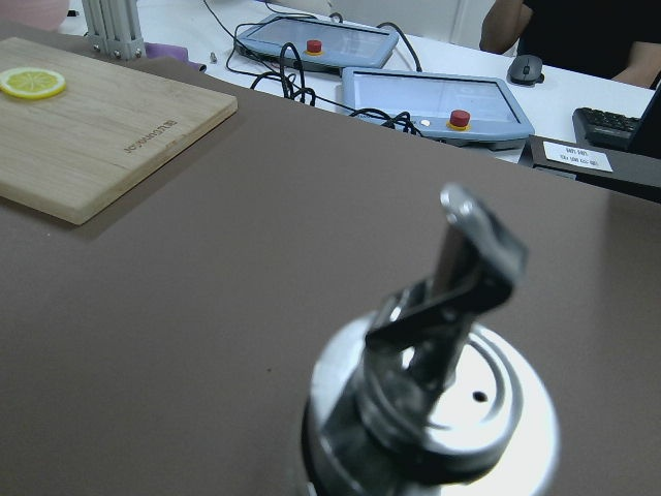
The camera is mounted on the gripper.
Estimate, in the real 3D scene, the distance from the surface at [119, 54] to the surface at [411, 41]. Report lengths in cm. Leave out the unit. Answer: 69.6
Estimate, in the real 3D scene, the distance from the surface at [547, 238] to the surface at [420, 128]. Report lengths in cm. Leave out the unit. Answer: 33.9
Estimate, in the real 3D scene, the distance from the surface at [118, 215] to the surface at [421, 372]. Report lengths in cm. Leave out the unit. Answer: 35.5
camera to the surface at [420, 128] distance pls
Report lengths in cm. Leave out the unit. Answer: 70.4
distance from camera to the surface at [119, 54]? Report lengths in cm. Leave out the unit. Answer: 60.8
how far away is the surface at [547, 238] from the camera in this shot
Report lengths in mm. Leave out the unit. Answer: 414
